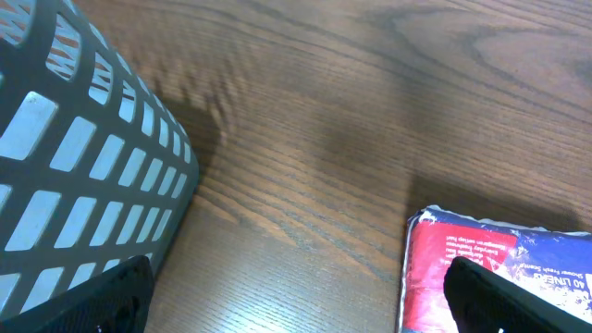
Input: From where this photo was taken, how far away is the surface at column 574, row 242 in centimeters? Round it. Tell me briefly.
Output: I'd say 20 cm.
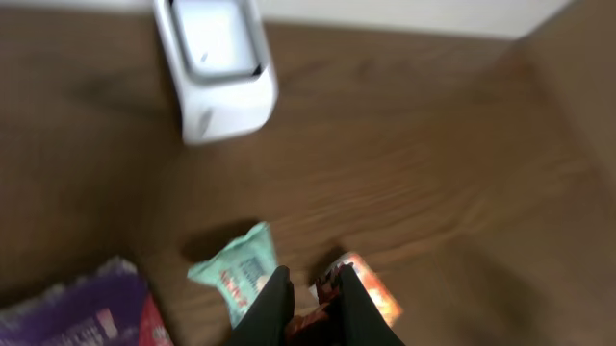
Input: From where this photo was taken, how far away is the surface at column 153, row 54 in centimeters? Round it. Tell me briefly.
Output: I'd say 33 cm.
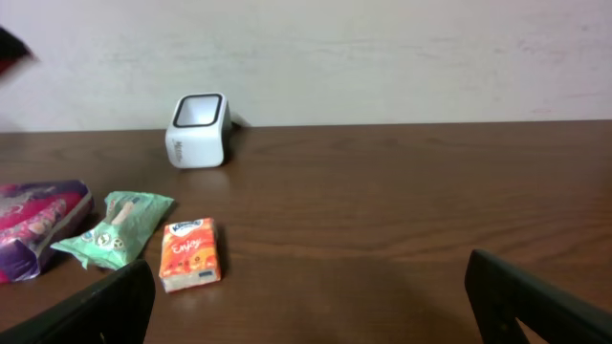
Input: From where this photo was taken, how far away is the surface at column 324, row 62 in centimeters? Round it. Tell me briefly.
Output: I'd say 55 cm.
